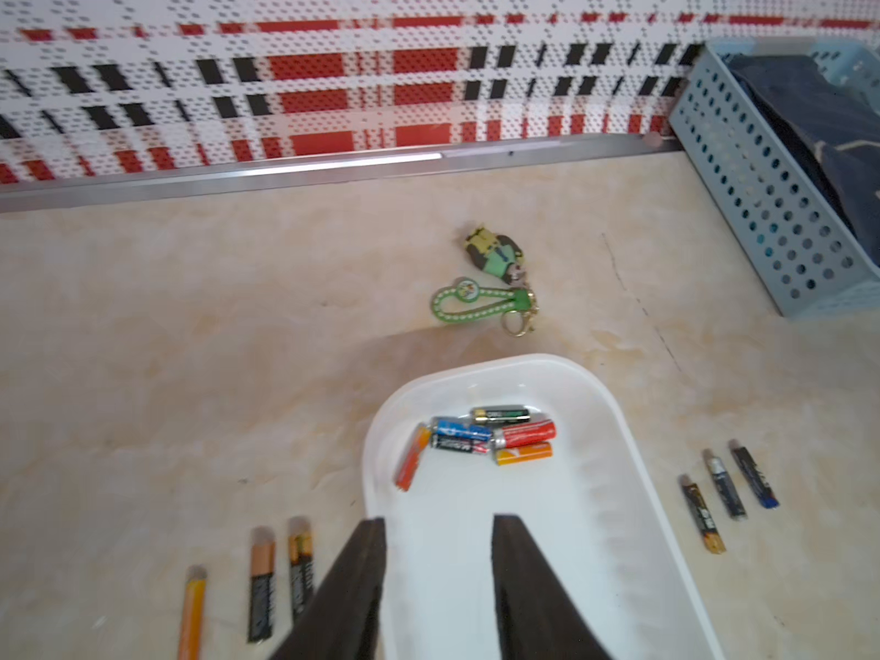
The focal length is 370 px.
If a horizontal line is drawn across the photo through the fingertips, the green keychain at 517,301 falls above it.
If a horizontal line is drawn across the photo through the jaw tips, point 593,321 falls above it.
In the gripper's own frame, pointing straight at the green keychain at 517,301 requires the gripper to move down.
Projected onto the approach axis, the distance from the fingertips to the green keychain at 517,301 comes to 25 cm.
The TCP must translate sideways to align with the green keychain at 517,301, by 7 cm right.
